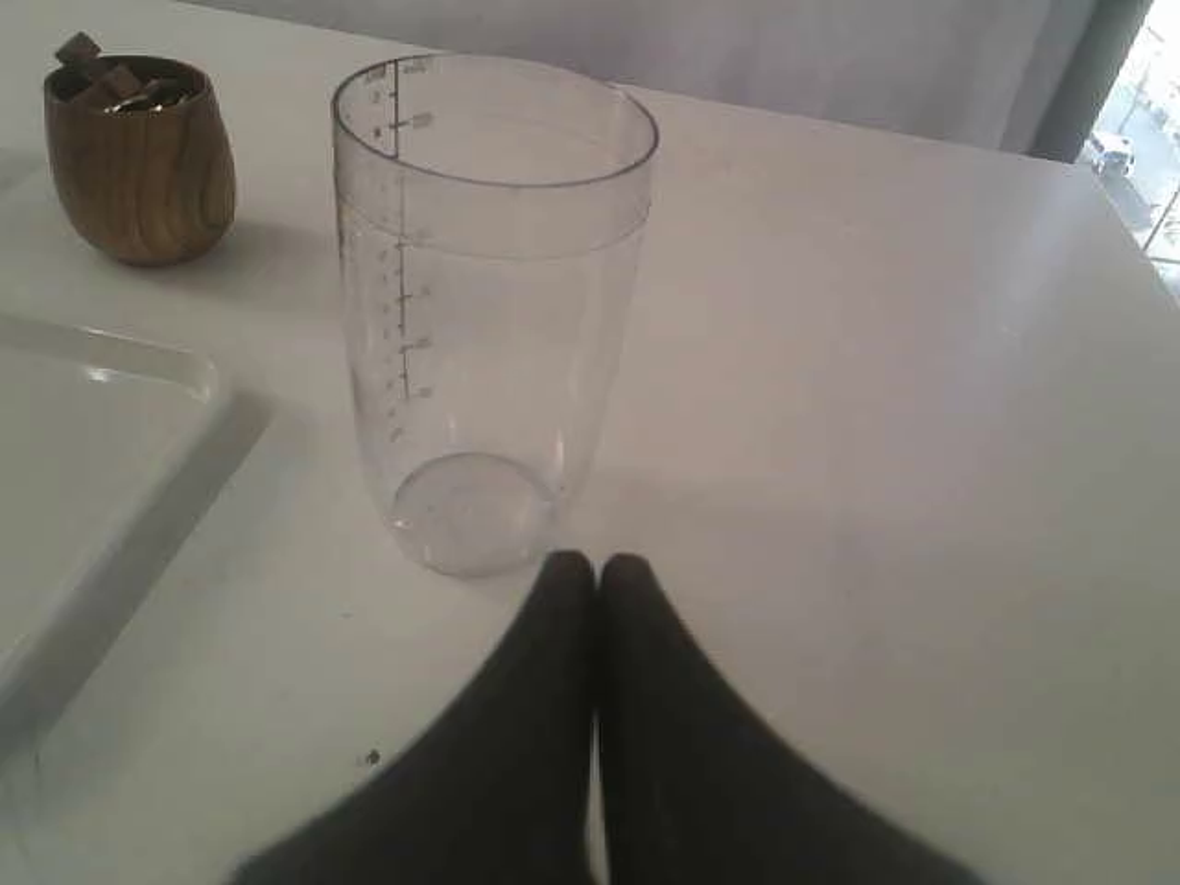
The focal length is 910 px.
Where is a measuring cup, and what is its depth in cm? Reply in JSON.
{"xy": [485, 305], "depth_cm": 23.2}
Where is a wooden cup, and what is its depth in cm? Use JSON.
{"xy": [139, 159], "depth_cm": 38.7}
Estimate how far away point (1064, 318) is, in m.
0.510
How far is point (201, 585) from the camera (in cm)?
30.3
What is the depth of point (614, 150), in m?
0.265
